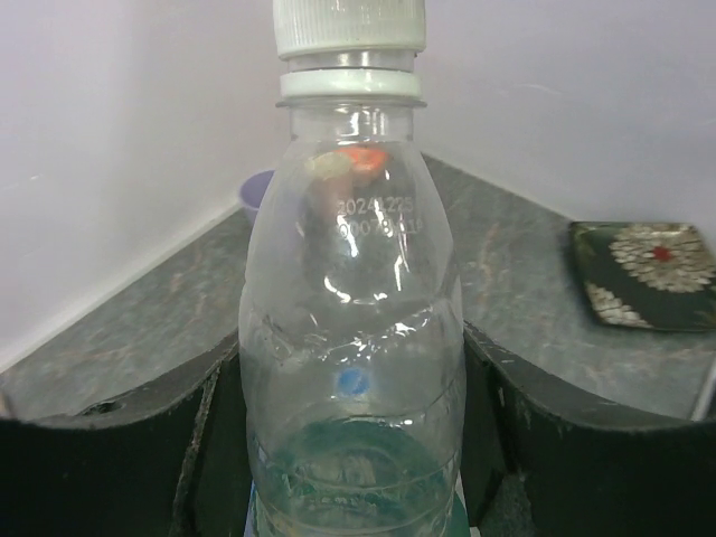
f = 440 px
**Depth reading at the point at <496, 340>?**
Around 57.8 centimeters.

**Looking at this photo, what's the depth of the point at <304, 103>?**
8.8 centimeters.

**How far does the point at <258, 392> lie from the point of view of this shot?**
Somewhere near 9.7 centimeters.

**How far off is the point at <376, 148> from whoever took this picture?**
Its depth is about 8.9 centimeters.

